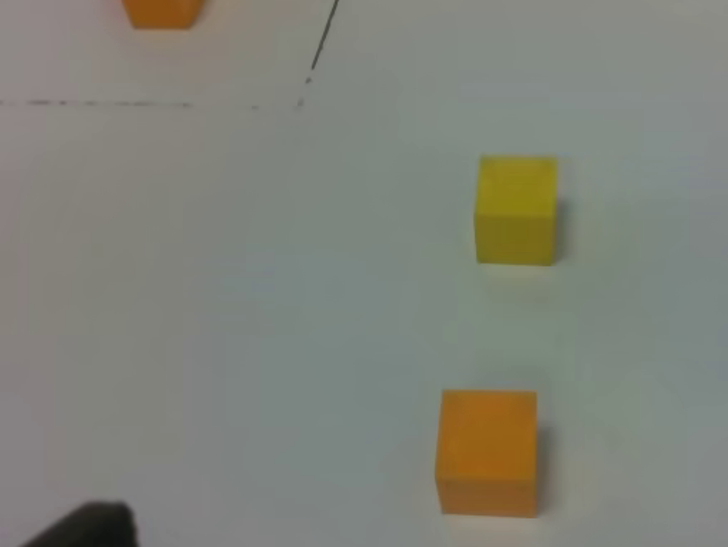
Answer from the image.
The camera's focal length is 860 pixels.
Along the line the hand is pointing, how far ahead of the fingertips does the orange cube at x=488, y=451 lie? about 0.204 m
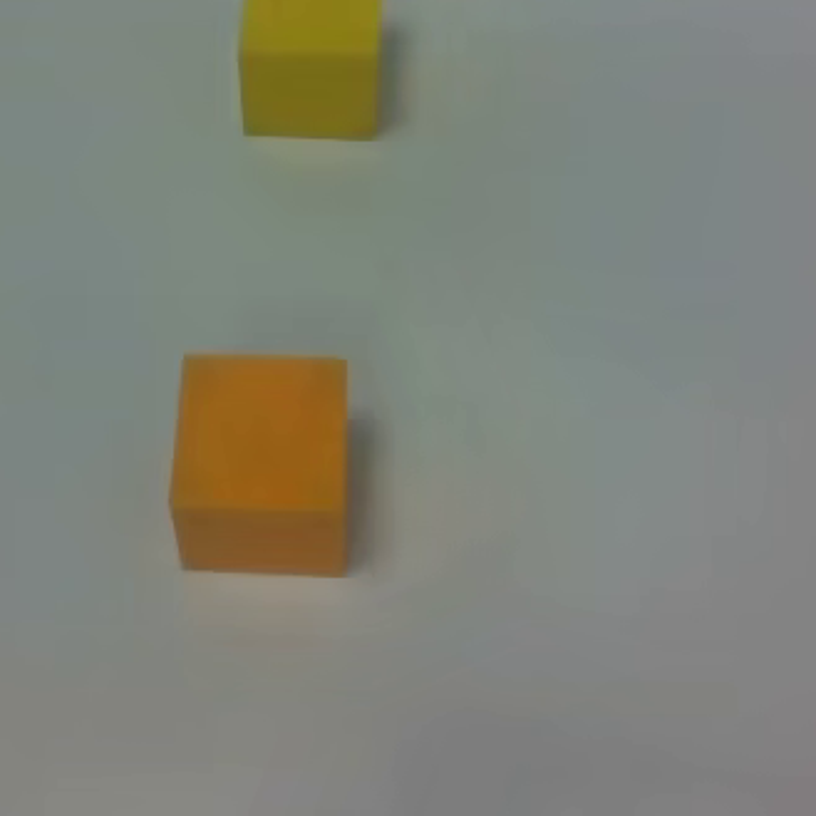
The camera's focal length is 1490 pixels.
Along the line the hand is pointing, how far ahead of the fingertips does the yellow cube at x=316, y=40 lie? about 0.312 m
